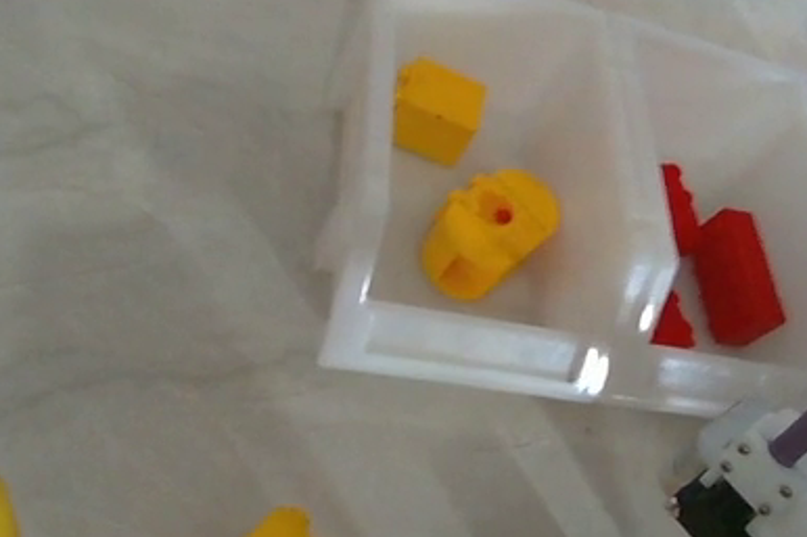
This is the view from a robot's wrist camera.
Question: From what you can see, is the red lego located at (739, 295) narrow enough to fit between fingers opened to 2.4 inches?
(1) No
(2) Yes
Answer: (2) Yes

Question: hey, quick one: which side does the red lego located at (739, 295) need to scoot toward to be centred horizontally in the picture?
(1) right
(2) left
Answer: (2) left

